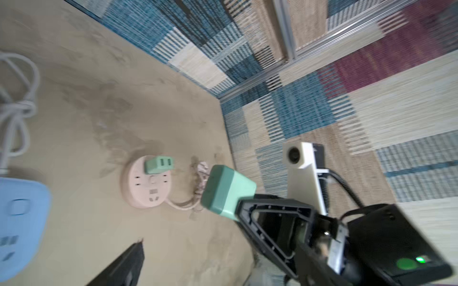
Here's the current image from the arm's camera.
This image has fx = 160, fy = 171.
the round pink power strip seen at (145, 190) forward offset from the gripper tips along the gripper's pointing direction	18.3 centimetres
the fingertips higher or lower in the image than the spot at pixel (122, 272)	higher
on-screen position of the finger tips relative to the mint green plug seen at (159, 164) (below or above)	below
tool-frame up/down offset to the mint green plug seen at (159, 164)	10.4 centimetres down
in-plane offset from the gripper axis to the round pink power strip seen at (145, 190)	15.2 centimetres to the left; 14.4 centimetres down
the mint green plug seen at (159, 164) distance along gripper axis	20.9 centimetres
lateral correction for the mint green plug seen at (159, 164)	left
